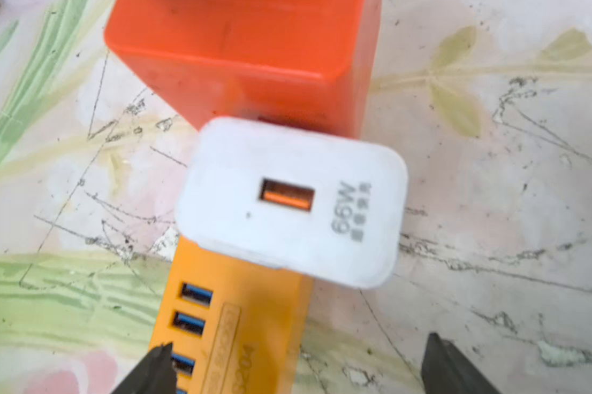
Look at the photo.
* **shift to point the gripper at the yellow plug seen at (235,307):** Left 2 cm; up 0 cm
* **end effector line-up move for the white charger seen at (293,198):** Left 0 cm; up 4 cm
